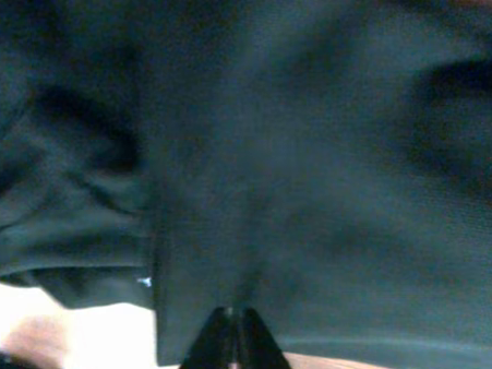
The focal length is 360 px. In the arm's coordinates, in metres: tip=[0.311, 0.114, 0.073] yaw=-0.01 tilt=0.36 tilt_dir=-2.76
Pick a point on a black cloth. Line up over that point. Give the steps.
Black cloth: at (308, 156)
Going straight down, the gripper lands at: (290, 188)
Offset right in the image ≈ 0.007 m
Offset up in the image ≈ 0.017 m
Image right, in the arm's axes = (cos(yaw), sin(yaw)) = (cos(-0.01), sin(-0.01)) = (1.000, -0.010)
Image up, in the arm's axes = (-sin(yaw), cos(yaw)) = (0.010, 1.000)
Move = offset right * image right + offset up * image up = 0.007 * (1.000, -0.010) + 0.017 * (0.010, 1.000) = (0.007, 0.017) m
New position = tip + move = (0.311, 0.114) + (0.007, 0.017) = (0.318, 0.131) m
Distance to move = sqrt(0.007^2 + 0.017^2) = 0.018 m
Lined up already (within 0.02 m)? 0.018 < 0.02, so yes
